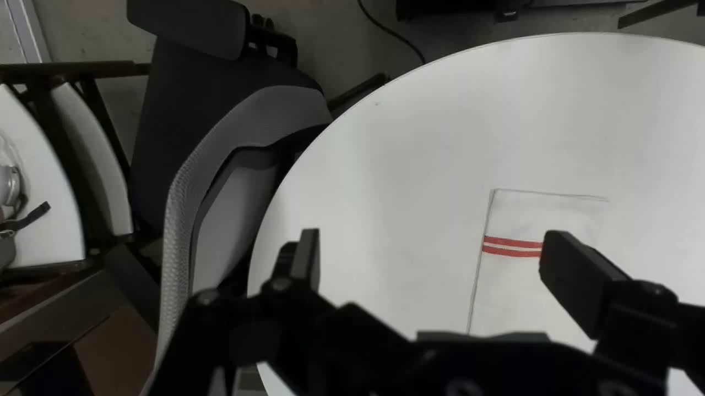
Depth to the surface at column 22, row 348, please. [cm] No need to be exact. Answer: 108 cm
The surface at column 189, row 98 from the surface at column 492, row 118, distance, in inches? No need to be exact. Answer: 29 in
